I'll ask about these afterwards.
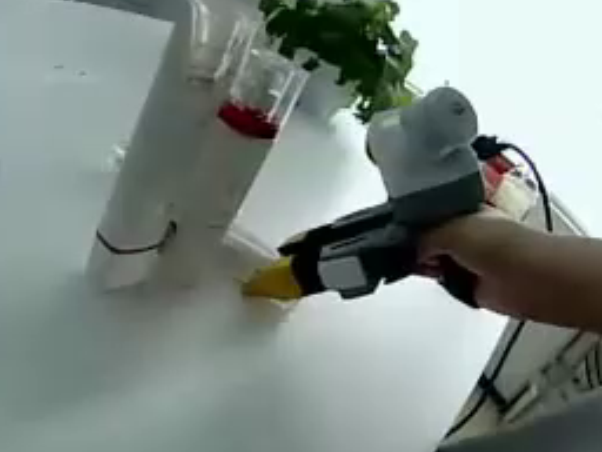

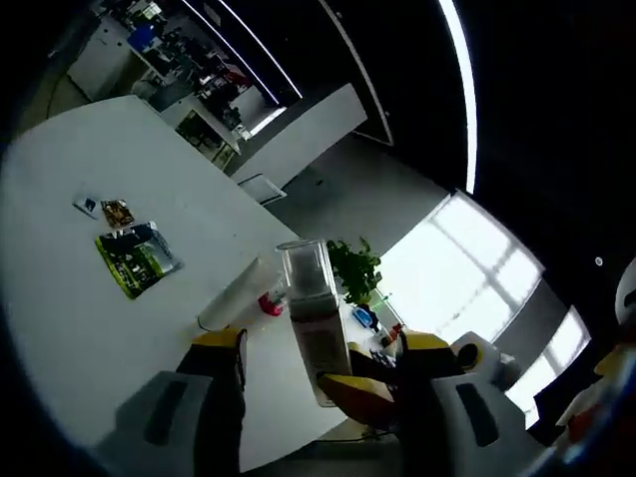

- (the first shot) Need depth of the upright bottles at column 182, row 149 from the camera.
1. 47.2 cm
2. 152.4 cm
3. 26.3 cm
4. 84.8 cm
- 3. 26.3 cm
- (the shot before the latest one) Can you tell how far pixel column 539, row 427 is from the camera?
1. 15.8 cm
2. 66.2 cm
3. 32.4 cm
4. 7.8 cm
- 3. 32.4 cm
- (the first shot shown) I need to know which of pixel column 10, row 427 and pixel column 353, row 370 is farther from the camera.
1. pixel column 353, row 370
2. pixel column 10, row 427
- 1. pixel column 353, row 370
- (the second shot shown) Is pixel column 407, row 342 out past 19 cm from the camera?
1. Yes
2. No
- 2. No
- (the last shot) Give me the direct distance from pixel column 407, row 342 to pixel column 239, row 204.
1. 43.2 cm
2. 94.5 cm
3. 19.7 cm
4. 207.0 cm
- 2. 94.5 cm
